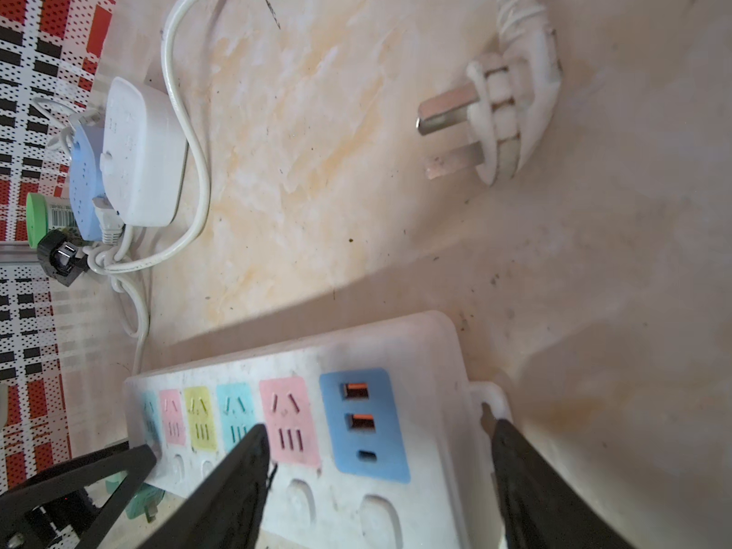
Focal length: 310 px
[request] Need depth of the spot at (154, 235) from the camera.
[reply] 29.3 cm.
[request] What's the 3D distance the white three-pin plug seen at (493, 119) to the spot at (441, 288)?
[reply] 5.8 cm.
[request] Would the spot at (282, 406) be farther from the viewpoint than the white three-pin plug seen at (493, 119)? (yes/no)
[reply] Yes.
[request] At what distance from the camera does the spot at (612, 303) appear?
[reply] 8.6 cm.
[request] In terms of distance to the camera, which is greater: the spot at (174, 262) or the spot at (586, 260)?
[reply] The spot at (174, 262).
